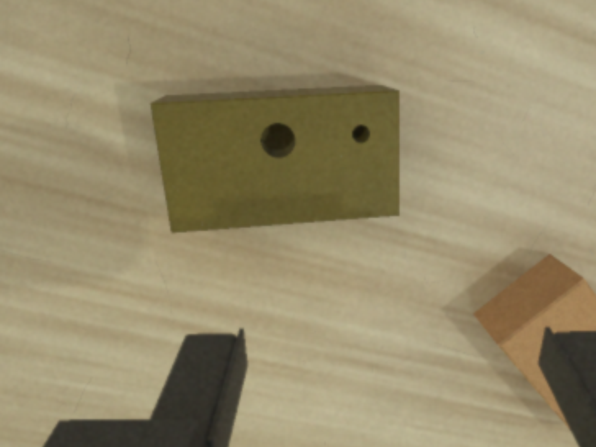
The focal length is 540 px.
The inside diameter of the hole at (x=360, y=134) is 0.5 centimetres.
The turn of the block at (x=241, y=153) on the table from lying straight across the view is 4°.
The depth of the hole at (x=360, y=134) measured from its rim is 1.0 centimetres.
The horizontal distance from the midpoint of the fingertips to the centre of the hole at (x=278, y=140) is 4.0 centimetres.
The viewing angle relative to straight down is 18°.
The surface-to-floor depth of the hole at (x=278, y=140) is 1.3 centimetres.
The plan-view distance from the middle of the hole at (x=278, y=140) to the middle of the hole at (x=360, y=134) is 2.3 centimetres.
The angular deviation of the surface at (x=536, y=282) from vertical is 0°.
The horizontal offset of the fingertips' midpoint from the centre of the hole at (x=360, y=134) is 3.5 centimetres.
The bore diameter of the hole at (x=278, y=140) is 1.0 centimetres.
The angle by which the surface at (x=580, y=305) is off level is 0°.
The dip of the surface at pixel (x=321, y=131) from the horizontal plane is 0°.
